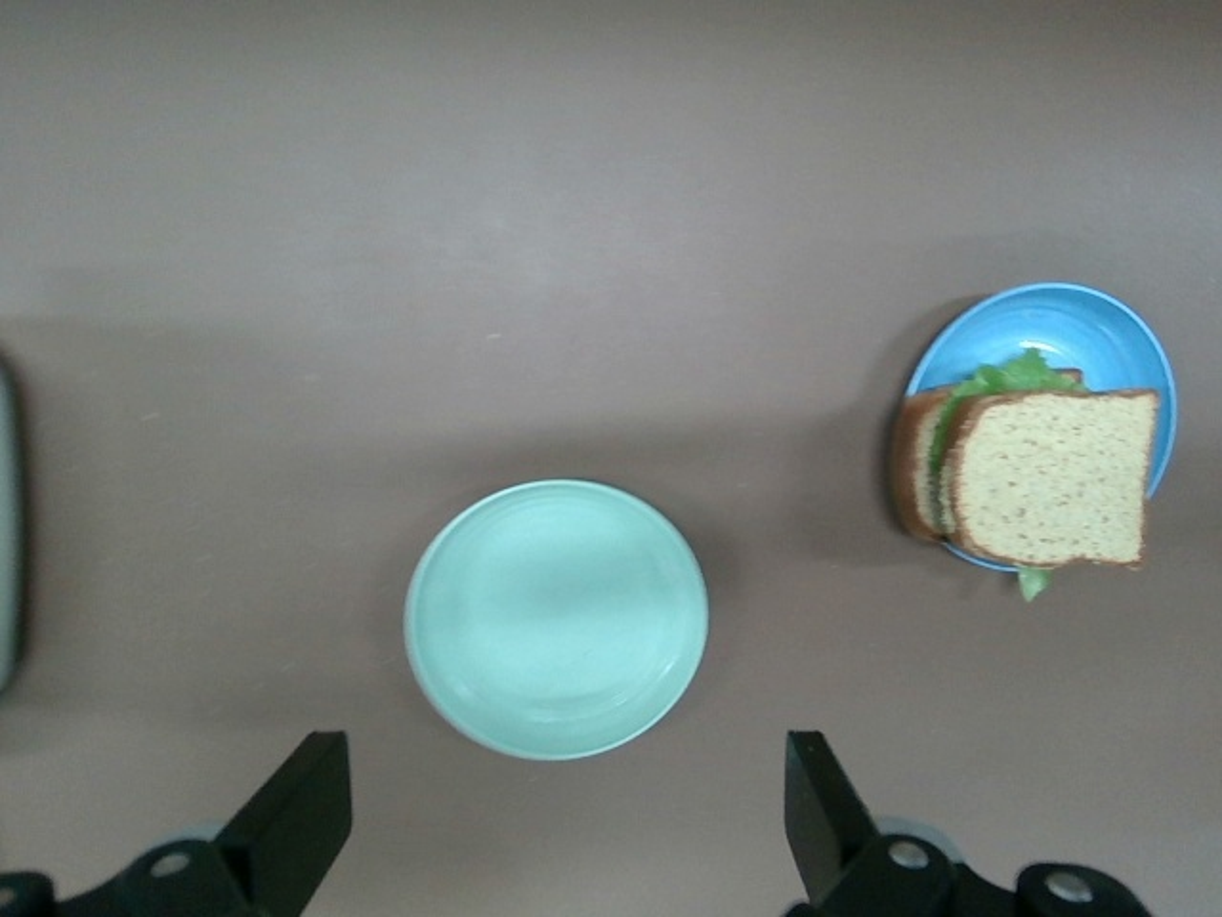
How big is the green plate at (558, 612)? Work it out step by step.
Physical size ≈ 20.3 cm
Edges: (405, 619), (707, 619)
Apparent size = 707 − 405 = 302 px
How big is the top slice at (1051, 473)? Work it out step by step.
Physical size ≈ 10.7 cm
Edges: (1050, 392), (1053, 565)
Apparent size = √((1053 − 1050)² + (565 − 392)²) = 173 px
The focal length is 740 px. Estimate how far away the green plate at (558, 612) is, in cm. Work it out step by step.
Distance from the camera = focal length × physical size ÷ apparent size = 740 × 20.3 ÷ 302 = 49.7 cm
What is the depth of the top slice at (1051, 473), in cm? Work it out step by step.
Distance from the camera = focal length × physical size ÷ apparent size = 740 × 10.7 ÷ 173 = 45.8 cm
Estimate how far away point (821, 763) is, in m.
0.132
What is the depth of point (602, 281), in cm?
48.1
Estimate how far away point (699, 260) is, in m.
0.484
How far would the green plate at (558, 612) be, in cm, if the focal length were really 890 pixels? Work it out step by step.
Distance from the camera = focal length × physical size ÷ apparent size = 890 × 20.3 ÷ 302 = 59.8 cm
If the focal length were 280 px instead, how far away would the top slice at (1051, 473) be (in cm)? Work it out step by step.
Distance from the camera = focal length × physical size ÷ apparent size = 280 × 10.7 ÷ 173 = 17.3 cm
